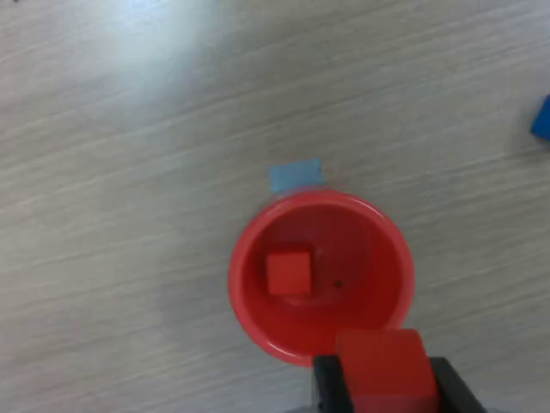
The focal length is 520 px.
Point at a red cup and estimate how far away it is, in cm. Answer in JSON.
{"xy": [362, 260], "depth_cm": 33.7}
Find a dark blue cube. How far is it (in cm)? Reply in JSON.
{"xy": [541, 125], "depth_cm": 31.8}
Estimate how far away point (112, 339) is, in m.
0.353
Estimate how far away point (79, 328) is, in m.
0.351
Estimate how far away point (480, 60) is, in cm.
32.0
